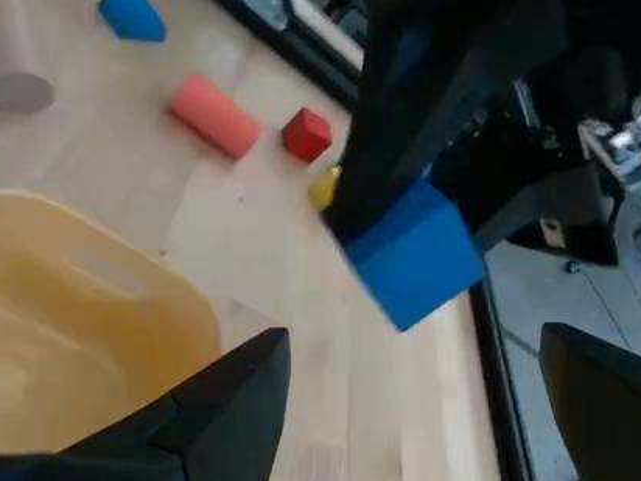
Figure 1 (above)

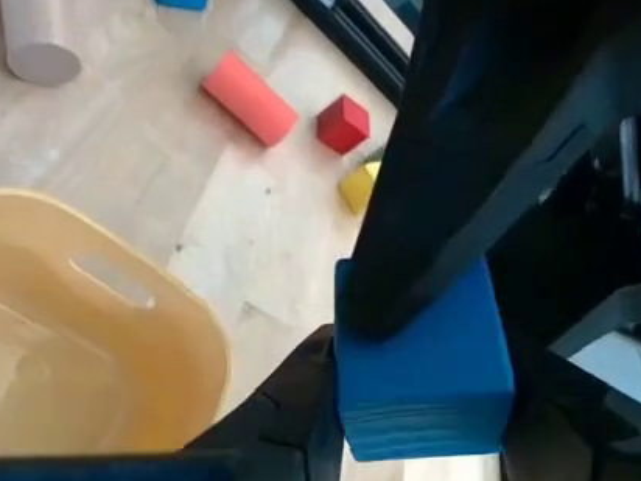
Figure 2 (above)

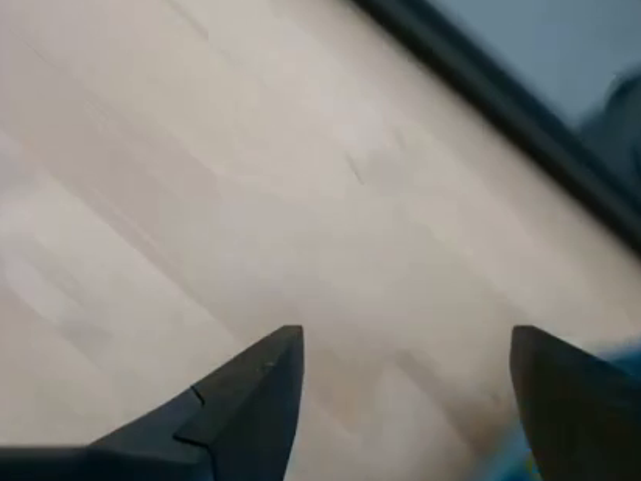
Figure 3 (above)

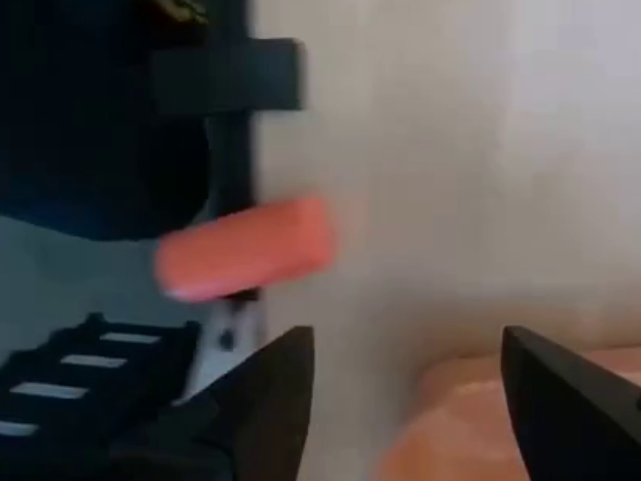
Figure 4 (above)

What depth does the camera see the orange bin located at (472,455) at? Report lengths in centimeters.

about 20.2 cm

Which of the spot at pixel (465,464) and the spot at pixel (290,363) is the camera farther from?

the spot at pixel (465,464)

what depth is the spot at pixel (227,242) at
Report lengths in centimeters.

about 18.6 cm

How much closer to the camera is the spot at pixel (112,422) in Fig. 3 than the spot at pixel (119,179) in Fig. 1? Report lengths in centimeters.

8.0 cm

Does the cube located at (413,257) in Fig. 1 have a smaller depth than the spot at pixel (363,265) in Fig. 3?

yes

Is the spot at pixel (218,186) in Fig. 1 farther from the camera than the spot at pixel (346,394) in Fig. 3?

yes

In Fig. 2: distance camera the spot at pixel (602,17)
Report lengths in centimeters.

about 7.5 cm

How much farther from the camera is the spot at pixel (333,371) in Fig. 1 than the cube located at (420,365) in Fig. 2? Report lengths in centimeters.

24.1 cm

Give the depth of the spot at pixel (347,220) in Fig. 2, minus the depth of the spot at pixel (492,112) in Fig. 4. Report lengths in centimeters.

20.4 cm

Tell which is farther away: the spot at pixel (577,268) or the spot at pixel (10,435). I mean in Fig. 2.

the spot at pixel (10,435)

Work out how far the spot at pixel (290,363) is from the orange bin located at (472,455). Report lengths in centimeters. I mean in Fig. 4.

about 15.1 cm

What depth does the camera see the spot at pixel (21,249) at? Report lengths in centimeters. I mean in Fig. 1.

about 19.7 cm

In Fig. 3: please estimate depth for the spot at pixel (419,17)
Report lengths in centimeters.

about 23.9 cm

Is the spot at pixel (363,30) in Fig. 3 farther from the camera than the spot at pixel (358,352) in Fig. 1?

no

